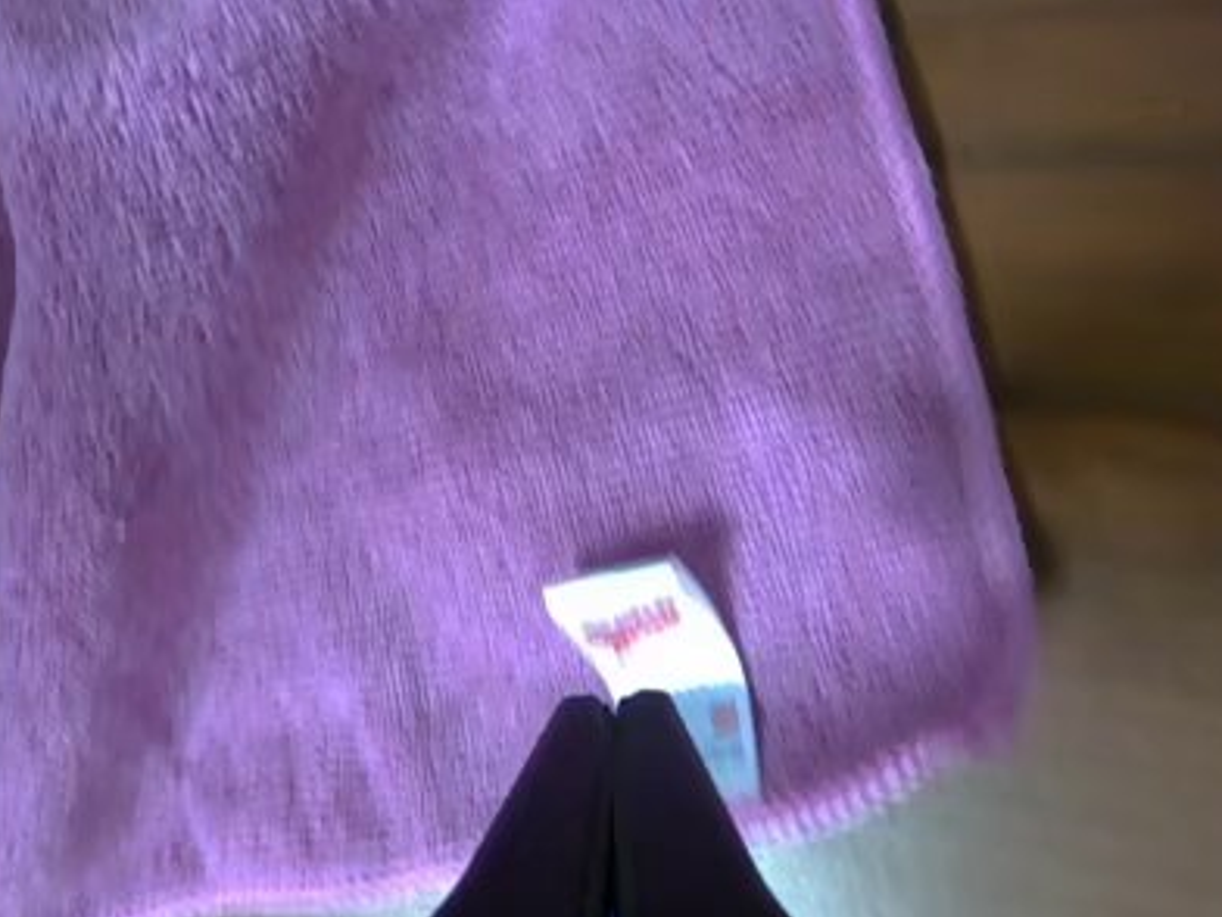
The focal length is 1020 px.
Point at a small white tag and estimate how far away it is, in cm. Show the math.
Position in the image: (637, 622)
Endpoints: (602, 572), (756, 768)
Size in pixels = √((756 − 602)² + (768 − 572)²) = 249 px
True size ≈ 3.4 cm
Distance from the camera = focal length × true size / size in pixels = 1020 × 3.4 / 249 = 13.9 cm
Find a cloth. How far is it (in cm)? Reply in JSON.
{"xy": [319, 269], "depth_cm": 15.1}
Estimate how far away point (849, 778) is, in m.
0.133
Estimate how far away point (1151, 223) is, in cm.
12.0
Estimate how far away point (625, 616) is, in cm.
14.3
